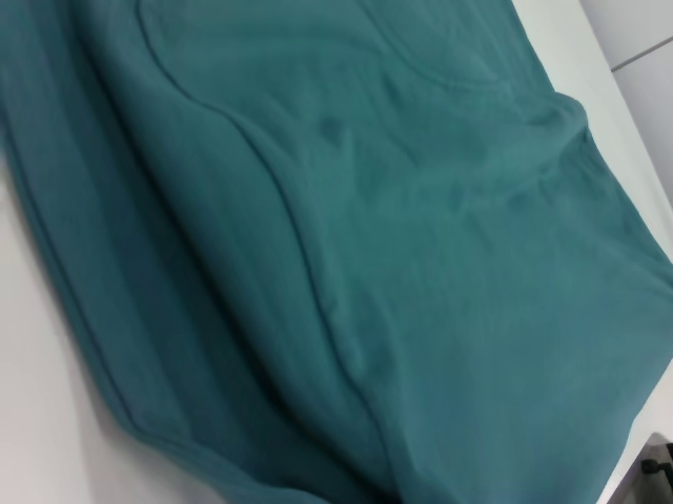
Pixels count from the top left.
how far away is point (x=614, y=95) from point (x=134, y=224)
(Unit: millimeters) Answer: 765
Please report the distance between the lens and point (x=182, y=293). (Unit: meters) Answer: 0.193
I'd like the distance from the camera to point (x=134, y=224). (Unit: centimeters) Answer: 19.0
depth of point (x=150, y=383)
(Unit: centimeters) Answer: 17.5
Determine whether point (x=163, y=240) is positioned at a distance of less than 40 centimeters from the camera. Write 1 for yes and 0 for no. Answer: 1
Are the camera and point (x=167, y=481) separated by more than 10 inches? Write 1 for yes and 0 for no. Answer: 0
